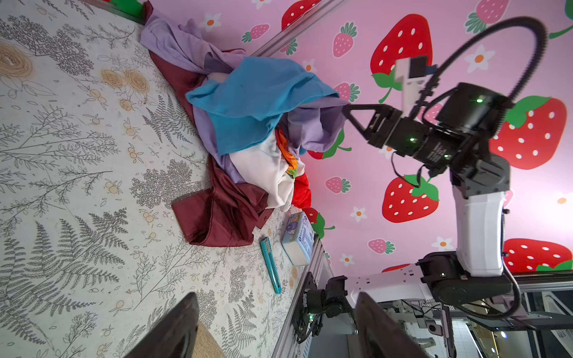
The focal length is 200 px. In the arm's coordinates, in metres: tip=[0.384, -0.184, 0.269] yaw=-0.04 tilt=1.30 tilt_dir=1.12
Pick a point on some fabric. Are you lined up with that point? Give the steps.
Fabric: at (269, 86)
Going straight down, the gripper lands at: (79, 324)
Error right in the picture ≈ 0.074 m
Error up in the picture ≈ 0.352 m
Picture right, in the arm's axes = (cos(yaw), sin(yaw)) = (cos(-0.04), sin(-0.04)) = (0.999, -0.040)
Picture up, in the arm's axes = (-sin(yaw), cos(yaw)) = (0.040, 0.999)
Move = error right × picture right + error up × picture up = 0.074 × (0.999, -0.040) + 0.352 × (0.040, 0.999) = (0.088, 0.349) m
Target = tip + move = (0.384, -0.184) + (0.088, 0.349) = (0.472, 0.165) m
Distance to move = √(0.088² + 0.349²) = 0.360 m
Lined up (within 0.02 m)? 0.360 ≥ 0.02, so no
